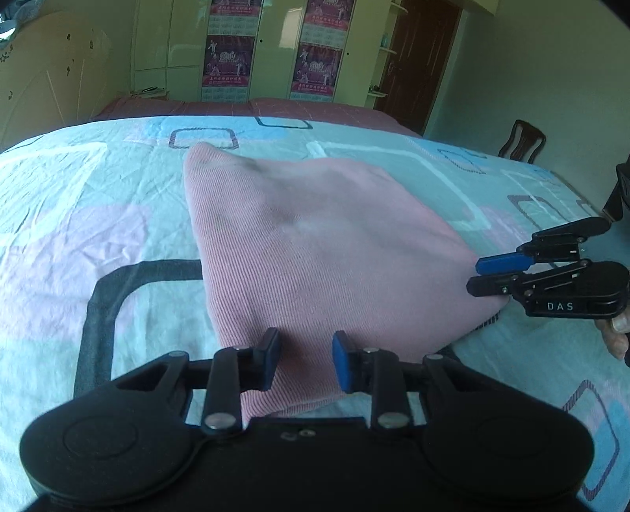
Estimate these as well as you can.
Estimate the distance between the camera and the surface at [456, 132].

About 2.88 m

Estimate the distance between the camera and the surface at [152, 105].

About 1.36 m

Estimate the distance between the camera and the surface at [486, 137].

About 2.46 m

